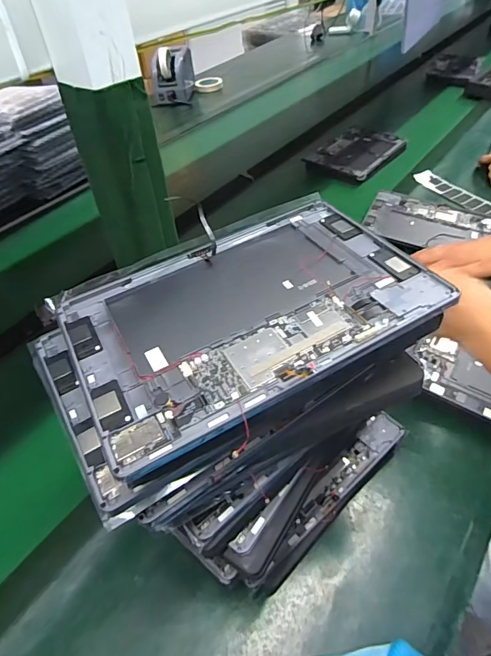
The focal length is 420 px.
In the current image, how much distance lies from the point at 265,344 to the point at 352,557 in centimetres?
29.8

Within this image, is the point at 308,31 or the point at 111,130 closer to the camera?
the point at 111,130

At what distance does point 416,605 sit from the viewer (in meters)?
0.41

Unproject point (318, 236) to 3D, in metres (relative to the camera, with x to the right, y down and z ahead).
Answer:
(0.063, -0.080, 0.365)

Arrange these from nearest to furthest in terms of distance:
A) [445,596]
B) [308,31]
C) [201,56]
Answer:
[445,596] < [308,31] < [201,56]

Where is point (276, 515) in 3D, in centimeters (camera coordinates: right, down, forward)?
(2.6, 15.6, 34.8)

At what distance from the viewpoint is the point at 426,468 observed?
0.52 m

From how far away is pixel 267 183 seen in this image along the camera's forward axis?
1051 millimetres

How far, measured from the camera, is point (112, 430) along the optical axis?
0.24m

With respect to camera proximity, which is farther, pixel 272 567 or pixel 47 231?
pixel 47 231

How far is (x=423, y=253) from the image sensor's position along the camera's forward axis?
2.366 feet

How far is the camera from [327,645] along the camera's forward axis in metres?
0.39

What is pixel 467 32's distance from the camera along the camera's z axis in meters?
1.95

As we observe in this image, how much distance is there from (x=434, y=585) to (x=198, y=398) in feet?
1.15

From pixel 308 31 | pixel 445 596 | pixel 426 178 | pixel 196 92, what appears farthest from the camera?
pixel 308 31

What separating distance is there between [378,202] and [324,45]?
51.34 inches

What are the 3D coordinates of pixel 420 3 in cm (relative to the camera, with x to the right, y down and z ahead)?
(52.5, -97.2, 126.9)

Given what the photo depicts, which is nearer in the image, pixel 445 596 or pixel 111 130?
pixel 111 130

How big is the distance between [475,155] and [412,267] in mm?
950

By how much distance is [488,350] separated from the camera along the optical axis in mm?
442

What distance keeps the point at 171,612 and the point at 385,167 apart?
0.99 m

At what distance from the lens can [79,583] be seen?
430mm

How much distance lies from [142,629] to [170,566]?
6.0 cm
